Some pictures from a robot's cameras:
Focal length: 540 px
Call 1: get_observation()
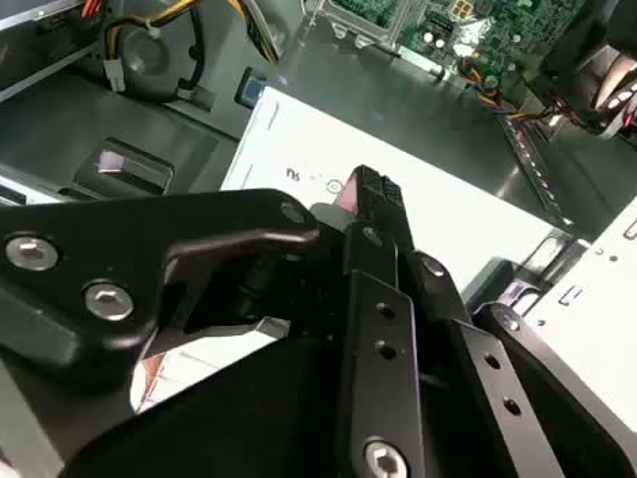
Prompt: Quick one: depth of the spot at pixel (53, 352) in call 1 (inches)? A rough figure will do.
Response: 3 inches

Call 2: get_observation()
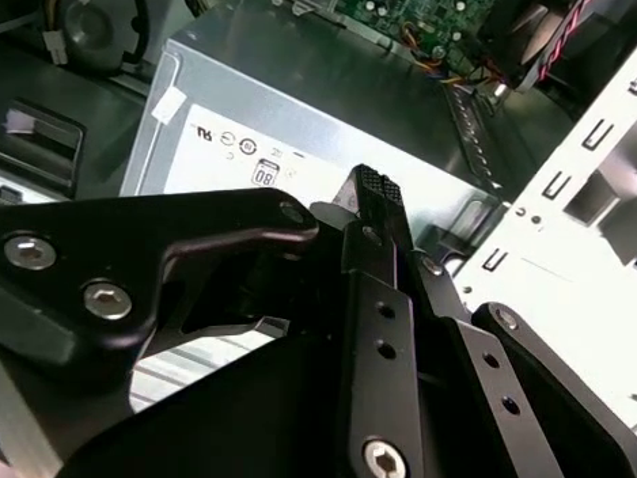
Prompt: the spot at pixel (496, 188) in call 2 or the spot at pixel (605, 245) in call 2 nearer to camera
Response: the spot at pixel (496, 188) in call 2

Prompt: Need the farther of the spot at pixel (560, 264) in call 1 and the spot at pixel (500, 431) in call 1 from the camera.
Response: the spot at pixel (560, 264) in call 1

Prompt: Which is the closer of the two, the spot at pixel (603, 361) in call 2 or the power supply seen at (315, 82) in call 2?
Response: the power supply seen at (315, 82) in call 2

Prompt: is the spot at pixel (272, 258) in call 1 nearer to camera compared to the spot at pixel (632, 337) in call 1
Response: yes

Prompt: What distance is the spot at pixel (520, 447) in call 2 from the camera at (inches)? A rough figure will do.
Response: 3 inches

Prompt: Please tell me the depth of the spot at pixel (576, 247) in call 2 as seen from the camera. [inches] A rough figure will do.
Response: 16 inches

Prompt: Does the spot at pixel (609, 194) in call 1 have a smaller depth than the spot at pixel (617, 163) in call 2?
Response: yes

